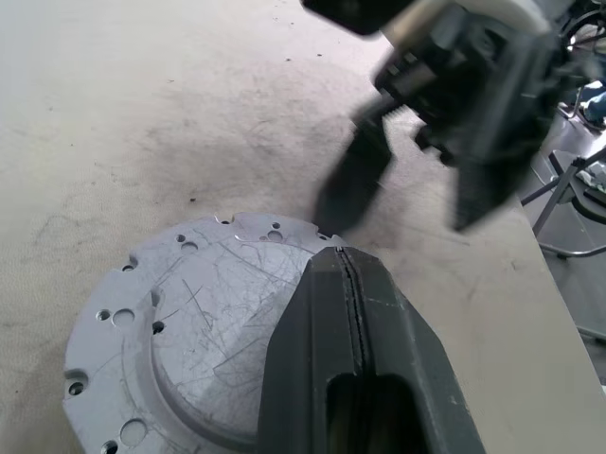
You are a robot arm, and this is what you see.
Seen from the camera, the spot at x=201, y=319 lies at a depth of 9.3 cm.
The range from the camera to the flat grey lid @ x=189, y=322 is 9.2 cm.
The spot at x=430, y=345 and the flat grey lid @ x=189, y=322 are 5.8 cm apart.
